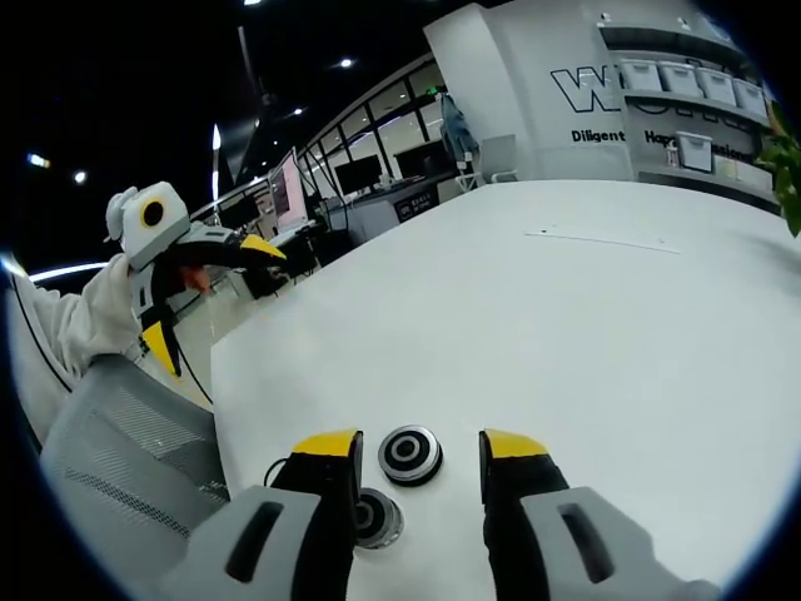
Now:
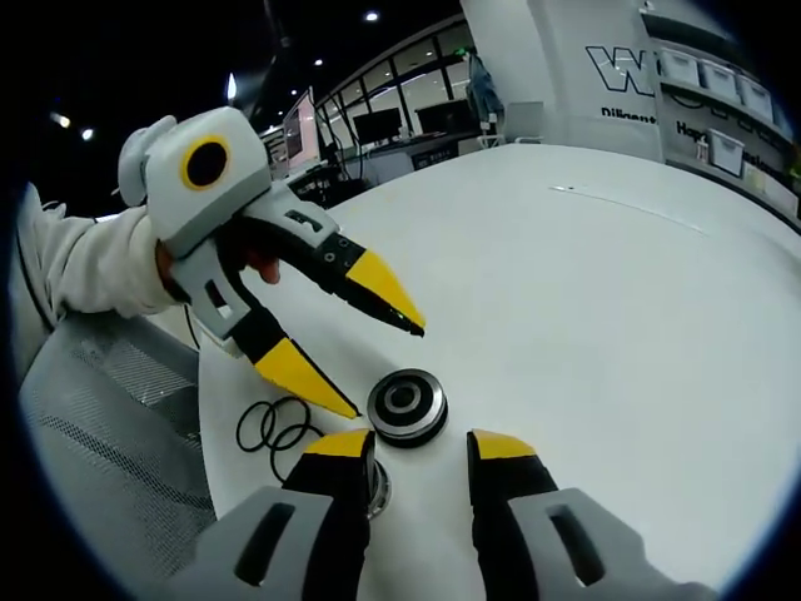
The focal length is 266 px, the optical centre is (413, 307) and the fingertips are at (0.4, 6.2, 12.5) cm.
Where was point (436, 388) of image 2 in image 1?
[431, 440]
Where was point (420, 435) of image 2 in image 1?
[423, 476]
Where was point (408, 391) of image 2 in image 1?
[409, 443]
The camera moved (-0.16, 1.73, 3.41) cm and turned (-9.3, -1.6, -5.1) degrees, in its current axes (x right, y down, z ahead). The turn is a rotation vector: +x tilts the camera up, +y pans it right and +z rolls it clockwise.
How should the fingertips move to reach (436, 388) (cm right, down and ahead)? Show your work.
Match in image 1: (431, 440)
Lens distortion: small
With the camera's turn undone = (431, 440) rotated by (9.3, 1.6, 5.1) degrees = (428, 391)
Shift in x = 428 - 436 = -8 px, too small to triangulate
Depth ~ 13.1 cm
Right of the camera = (x - centre x) * depth / focal length = (436 - 413) * 13.1 / 266 = 1.1 cm
Down from the camera = (y - centre y) * depth / focal length = (388 - 307) * 13.1 / 266 = 4.0 cm
From the fingertips = (right, down, depth) - fingertips = (1.1, 4.0, 13.1) - (0.4, 6.2, 12.5) = (0.7, -2.2, 0.6) cm
Between the fingers? no
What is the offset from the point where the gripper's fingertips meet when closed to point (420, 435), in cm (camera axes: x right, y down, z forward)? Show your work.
Match in image 1: (423, 476)
Lens distortion: too large to triangulate
Depth ~ 11.8 cm
Right of the camera ~ 0.4 cm
Down from the camera ~ 6.2 cm
From the fingertips = (right, down, depth) - fingertips = (0.4, 6.2, 11.8) - (0.4, 6.2, 12.5) = (0.0, 0.0, -0.7) cm
Between the fingers? yes
